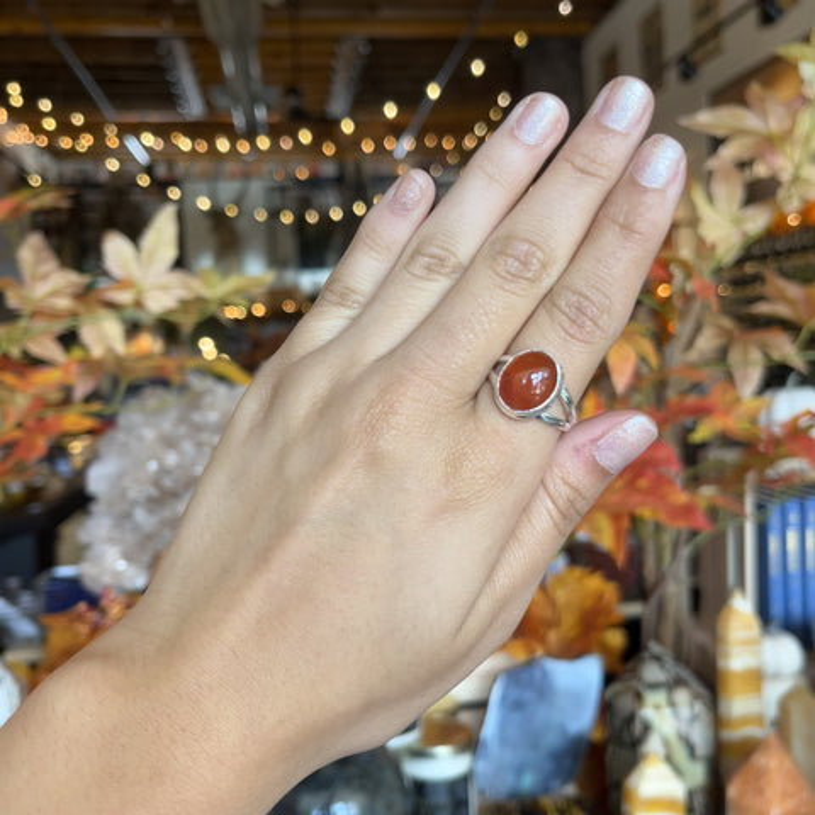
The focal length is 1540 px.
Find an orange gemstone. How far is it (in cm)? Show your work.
Pixel: (527, 381)
Opposite edges: (506, 404), (550, 357)
Size in pixels = sqrt((550 - 506)^2 + (404 - 357)^2) = 64 px
Actual size ≈ 1.4 cm
Depth = focal length * actual size / size in pixels = 1540 * 1.4 / 64 = 33.7 cm
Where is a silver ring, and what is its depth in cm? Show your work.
Pixel: (533, 389)
Opposite edges: (498, 360), (574, 421)
Size in pixels = sqrt((574 - 498)^2 + (421 - 360)^2) = 97 px
Actual size ≈ 2.1 cm
Depth = focal length * actual size / size in pixels = 1540 * 2.1 / 97 = 33.3 cm
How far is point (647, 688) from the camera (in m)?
0.496
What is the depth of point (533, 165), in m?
0.354
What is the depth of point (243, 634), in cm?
32.2
